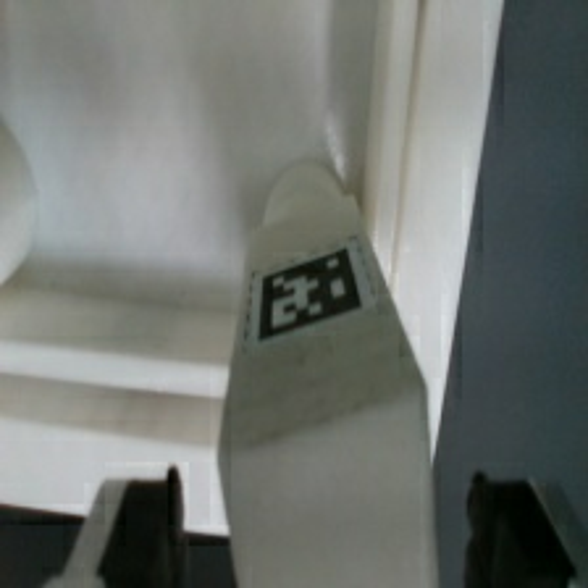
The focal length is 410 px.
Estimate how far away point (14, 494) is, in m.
0.15
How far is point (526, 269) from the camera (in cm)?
16.0
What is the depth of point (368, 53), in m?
0.14
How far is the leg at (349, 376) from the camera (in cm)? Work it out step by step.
Actual span ≈ 3.4 cm
Edges: (230, 384), (418, 372)
Span in pixels = √((418 − 230)² + (384 − 372)²) = 188 px
Distance = focal length × actual span / span in pixels = 410 × 3.4 / 188 = 7.4 cm
